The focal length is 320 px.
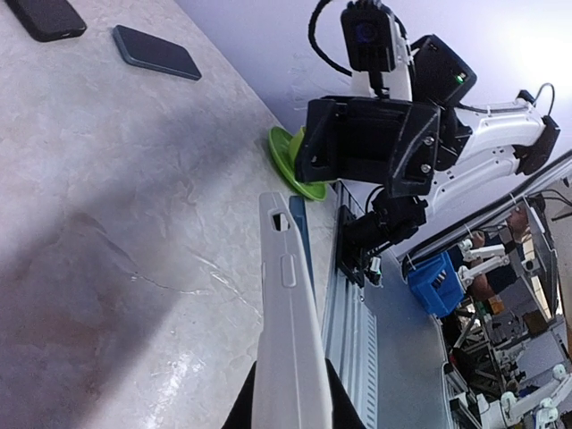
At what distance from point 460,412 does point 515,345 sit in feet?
10.175

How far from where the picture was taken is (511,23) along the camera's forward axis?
481 millimetres

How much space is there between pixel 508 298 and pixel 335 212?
405.4cm

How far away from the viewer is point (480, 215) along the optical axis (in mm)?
703

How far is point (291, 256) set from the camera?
0.299 feet

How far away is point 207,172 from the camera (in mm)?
331

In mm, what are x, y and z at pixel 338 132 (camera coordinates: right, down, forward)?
(40, -64, 236)

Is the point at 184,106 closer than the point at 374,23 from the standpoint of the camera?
No

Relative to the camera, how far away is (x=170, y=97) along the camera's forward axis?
0.344 meters

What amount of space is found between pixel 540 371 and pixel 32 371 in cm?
413.3

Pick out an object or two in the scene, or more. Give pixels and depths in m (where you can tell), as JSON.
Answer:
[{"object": "dark blue slab", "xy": [155, 52], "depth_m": 0.352}, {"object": "case", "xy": [286, 340]}]

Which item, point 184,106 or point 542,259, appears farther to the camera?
point 542,259

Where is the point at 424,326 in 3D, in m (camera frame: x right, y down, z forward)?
(0.350, 0.283, 0.716)

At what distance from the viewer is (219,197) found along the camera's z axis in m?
0.327

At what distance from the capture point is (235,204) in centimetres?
34.4

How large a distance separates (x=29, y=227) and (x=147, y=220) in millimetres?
96

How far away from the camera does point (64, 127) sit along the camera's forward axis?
19.9 cm
